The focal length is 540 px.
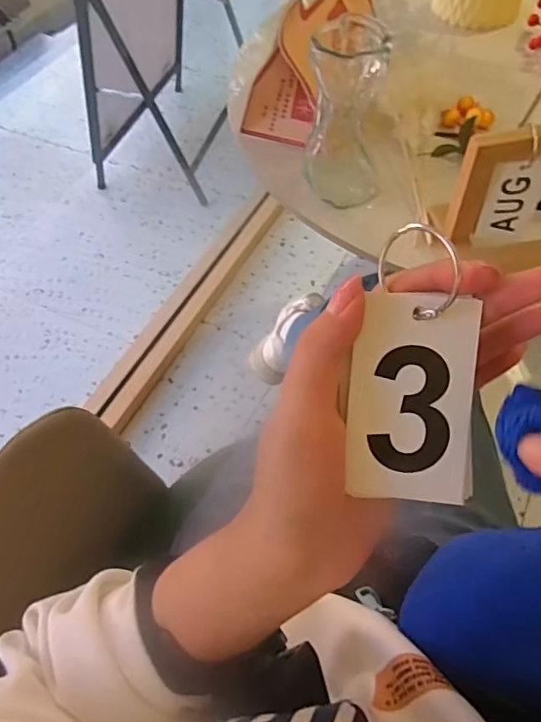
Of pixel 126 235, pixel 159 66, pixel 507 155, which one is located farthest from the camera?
pixel 159 66

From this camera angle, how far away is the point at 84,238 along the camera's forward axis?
5.203 feet

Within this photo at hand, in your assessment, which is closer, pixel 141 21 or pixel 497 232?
pixel 497 232

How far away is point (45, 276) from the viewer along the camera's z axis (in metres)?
1.517

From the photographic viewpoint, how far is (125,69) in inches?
55.21

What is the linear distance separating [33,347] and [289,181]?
104.0 centimetres

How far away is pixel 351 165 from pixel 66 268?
3.953ft

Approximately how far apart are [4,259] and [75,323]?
0.376m

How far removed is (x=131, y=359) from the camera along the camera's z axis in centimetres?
125.8

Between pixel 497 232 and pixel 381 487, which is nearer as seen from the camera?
pixel 381 487

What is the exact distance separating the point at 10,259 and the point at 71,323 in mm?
350

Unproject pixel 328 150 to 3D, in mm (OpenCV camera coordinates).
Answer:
(56, -202, 511)

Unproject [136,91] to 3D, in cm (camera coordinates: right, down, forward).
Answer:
(-35.6, -71.9, 143.6)

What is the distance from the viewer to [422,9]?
757 millimetres

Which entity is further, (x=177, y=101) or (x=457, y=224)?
(x=177, y=101)

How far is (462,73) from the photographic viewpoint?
0.644 meters

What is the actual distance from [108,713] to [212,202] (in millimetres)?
1545

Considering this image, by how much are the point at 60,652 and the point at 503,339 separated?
0.252 metres

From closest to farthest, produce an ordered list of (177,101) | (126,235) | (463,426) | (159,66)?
(463,426)
(126,235)
(159,66)
(177,101)

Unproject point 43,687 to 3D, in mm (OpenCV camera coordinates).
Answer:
(-108, 156, 261)

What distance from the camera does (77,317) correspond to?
141.2cm

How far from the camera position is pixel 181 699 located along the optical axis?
0.257 m

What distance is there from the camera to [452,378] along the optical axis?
0.637 feet
